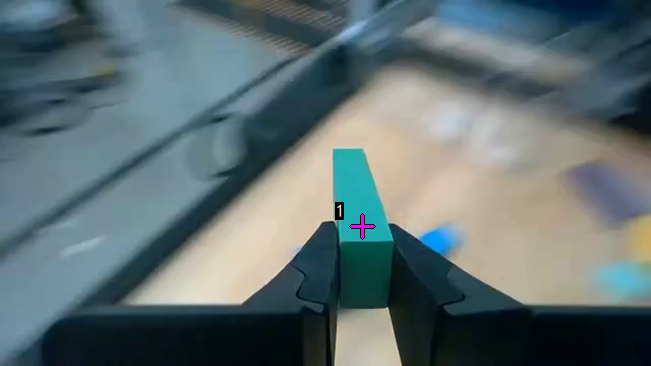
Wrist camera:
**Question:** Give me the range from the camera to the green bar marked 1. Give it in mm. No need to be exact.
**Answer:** About 93mm.

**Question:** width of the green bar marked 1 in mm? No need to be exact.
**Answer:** About 15mm.

